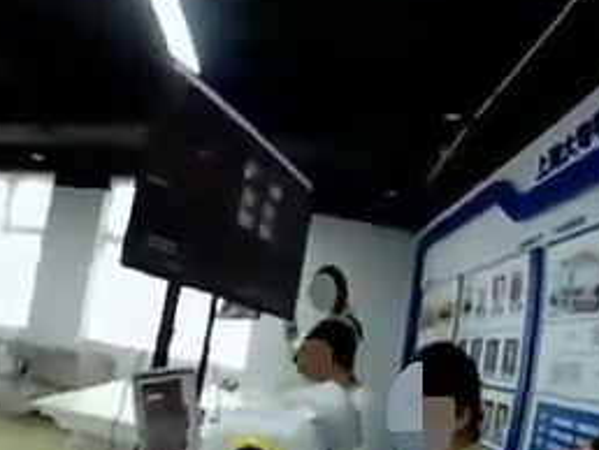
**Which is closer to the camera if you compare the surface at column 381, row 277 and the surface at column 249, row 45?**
It's the surface at column 249, row 45.

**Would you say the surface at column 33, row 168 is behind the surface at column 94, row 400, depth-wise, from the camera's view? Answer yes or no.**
yes

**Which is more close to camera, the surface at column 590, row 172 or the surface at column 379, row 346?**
The surface at column 590, row 172 is nearer.

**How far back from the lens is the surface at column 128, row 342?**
Approximately 442 centimeters.

